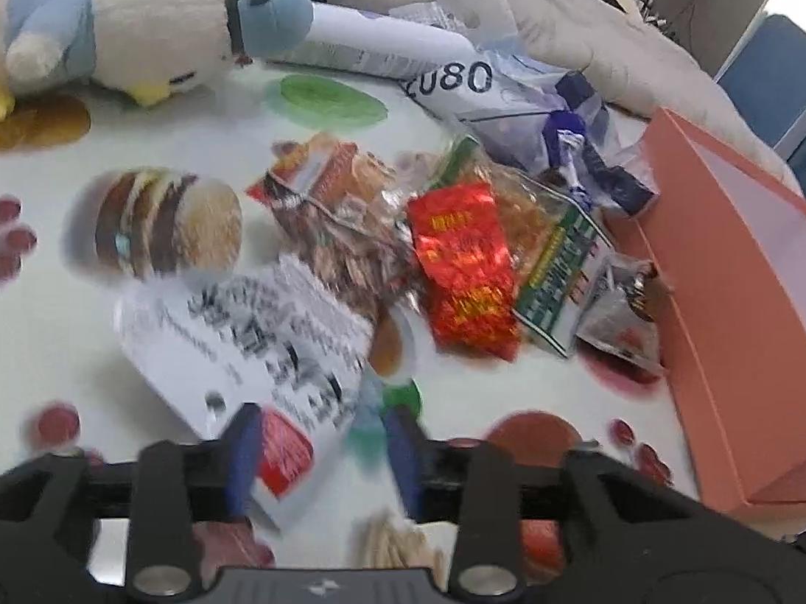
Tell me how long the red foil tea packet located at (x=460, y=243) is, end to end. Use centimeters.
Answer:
About 10.2 cm, I think.
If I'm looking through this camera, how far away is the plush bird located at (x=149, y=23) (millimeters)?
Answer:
299 mm, roughly.
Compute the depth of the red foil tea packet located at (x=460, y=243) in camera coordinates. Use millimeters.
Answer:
I'd say 327 mm.
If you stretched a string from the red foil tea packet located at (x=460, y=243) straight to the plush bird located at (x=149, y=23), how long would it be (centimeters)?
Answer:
The distance is about 23.5 cm.
